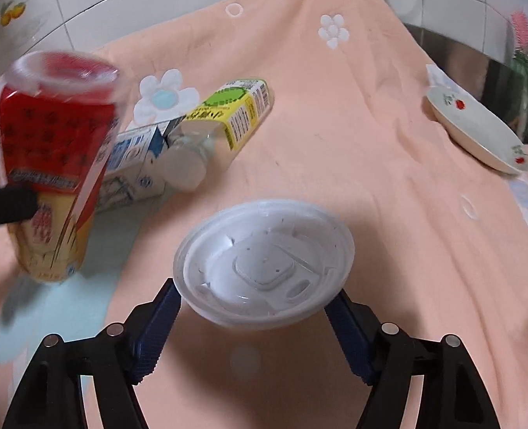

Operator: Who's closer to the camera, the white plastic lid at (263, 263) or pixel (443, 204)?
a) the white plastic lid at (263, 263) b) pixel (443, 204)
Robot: a
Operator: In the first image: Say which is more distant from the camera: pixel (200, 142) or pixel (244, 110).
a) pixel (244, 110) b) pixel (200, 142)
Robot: a
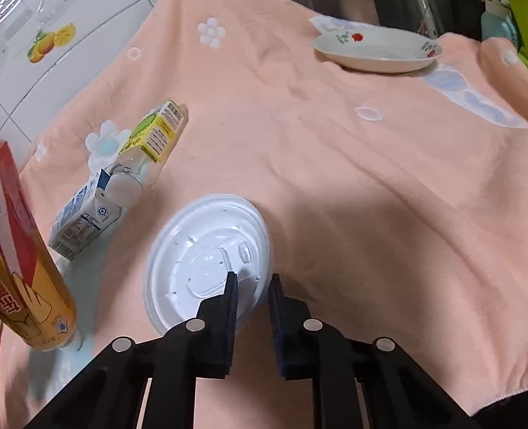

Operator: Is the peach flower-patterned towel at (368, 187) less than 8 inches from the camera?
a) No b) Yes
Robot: b
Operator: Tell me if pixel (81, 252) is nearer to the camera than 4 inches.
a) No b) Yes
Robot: a
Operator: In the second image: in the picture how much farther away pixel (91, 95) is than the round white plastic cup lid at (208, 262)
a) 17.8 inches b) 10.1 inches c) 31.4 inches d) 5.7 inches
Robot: d
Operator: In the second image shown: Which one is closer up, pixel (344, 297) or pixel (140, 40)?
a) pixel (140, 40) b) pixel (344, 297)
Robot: b
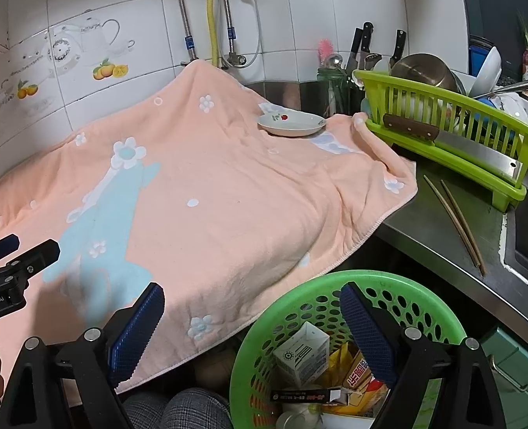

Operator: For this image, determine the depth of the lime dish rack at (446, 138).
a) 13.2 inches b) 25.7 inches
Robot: a
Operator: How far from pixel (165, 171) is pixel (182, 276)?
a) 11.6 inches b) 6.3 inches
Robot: a
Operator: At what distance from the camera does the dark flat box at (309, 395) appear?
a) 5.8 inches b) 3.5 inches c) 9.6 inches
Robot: c
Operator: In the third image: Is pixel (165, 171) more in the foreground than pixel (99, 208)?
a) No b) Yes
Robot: a
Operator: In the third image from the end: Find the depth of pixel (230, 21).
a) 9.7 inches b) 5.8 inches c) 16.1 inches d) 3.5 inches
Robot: a
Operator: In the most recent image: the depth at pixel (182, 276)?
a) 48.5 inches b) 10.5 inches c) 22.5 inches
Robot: b
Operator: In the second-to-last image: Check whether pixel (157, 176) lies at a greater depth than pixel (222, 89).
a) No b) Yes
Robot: a
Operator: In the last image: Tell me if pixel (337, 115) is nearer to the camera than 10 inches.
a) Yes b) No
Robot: b
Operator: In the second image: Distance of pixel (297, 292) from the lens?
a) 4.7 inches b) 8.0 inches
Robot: a
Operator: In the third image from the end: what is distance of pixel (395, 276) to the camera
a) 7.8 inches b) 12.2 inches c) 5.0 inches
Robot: c
